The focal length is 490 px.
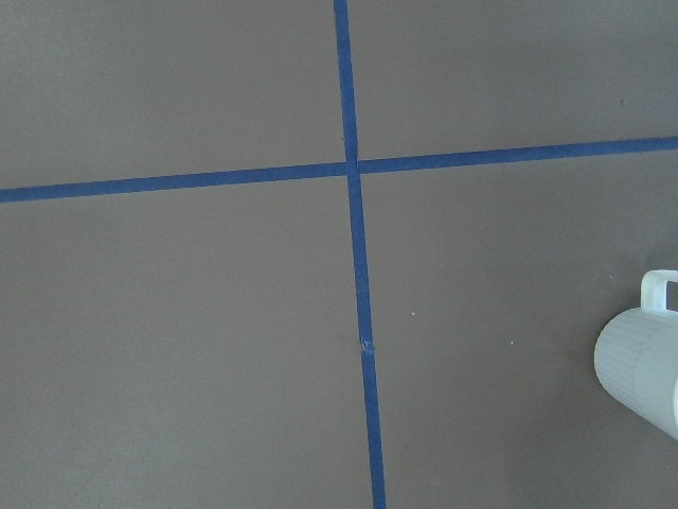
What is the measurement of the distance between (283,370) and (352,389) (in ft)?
0.179

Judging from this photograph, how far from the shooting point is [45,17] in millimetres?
361

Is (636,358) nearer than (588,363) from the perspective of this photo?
Yes

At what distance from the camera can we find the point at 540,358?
0.378m

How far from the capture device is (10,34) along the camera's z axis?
0.362 m

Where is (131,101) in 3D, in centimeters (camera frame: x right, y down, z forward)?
(-15.4, -11.6, 36.5)

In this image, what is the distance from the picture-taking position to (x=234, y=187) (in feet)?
1.211

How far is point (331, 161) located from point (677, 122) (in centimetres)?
26.4

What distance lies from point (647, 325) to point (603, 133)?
145 millimetres

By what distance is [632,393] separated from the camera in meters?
0.332

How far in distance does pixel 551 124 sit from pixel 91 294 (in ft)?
1.209

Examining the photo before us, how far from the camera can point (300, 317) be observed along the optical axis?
37.4 cm

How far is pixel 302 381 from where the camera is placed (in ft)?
1.236

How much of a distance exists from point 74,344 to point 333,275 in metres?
0.203

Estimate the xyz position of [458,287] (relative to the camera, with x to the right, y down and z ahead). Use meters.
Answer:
(0.090, 0.023, 0.375)

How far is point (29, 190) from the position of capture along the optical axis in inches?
14.43

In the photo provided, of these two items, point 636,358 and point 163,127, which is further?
point 163,127

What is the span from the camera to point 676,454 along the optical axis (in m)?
0.384

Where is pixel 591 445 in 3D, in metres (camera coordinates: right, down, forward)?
(0.196, 0.147, 0.382)

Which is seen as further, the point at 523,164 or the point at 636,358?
the point at 523,164

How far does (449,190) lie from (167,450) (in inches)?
11.51
